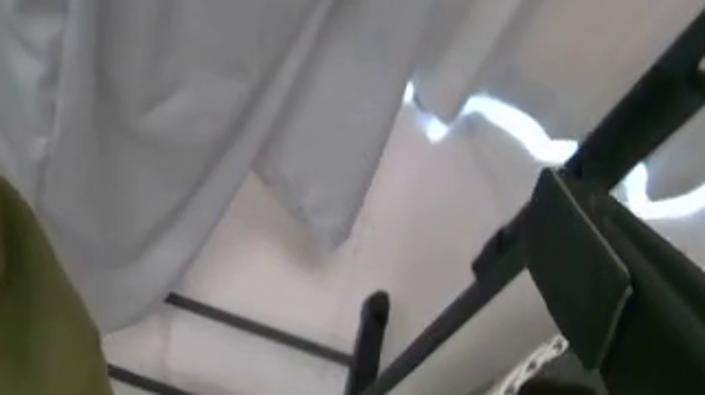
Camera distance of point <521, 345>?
approx. 122.6 cm
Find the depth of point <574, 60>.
approx. 135.5 cm
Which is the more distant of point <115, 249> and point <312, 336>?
point <312, 336>
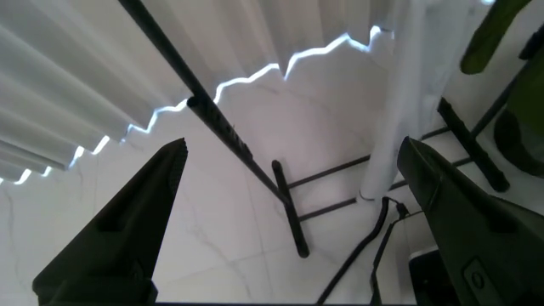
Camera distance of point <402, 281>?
approx. 90.5 cm
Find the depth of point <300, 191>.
approx. 111.8 cm
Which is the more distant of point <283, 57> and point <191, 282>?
point <283, 57>
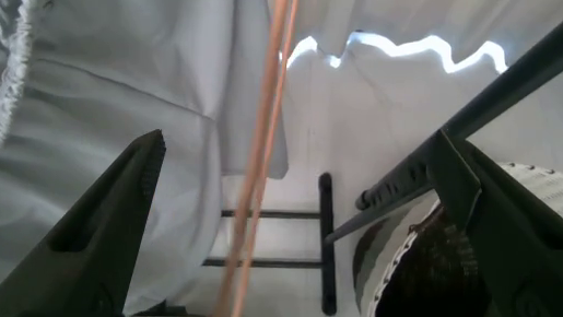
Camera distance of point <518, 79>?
approx. 22.5 cm
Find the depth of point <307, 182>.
approx. 111.2 cm
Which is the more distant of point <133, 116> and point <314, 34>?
point <314, 34>
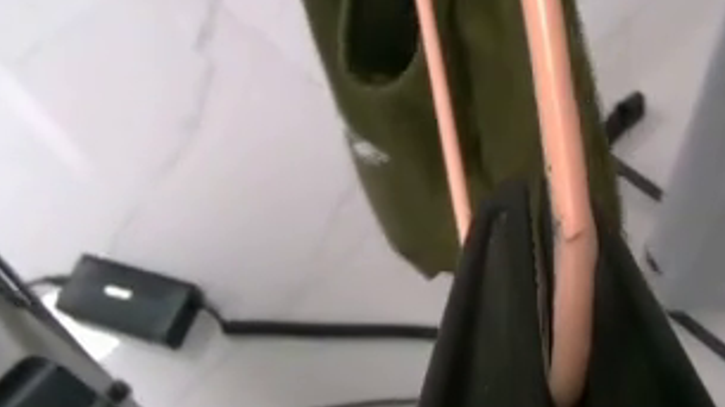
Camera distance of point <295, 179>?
approx. 131.0 cm
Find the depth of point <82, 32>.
approx. 157.2 cm
